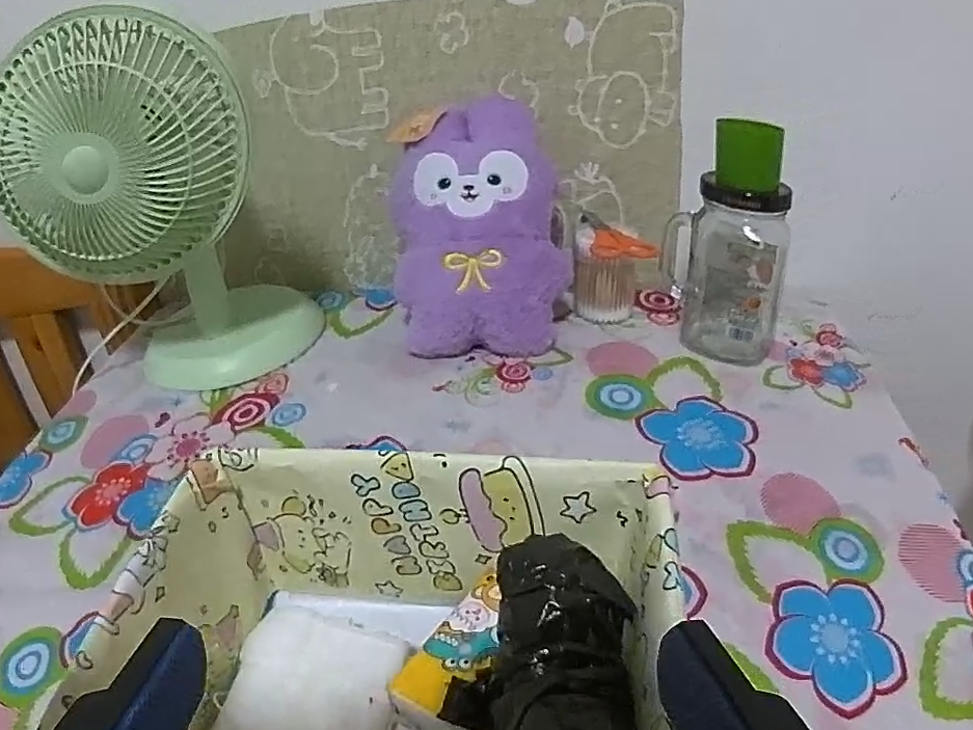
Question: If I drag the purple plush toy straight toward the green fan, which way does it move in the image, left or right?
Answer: left

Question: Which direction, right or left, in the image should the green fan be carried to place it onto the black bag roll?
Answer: right

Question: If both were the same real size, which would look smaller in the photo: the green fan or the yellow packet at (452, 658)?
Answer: the green fan

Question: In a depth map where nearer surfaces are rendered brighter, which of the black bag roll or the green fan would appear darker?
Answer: the green fan

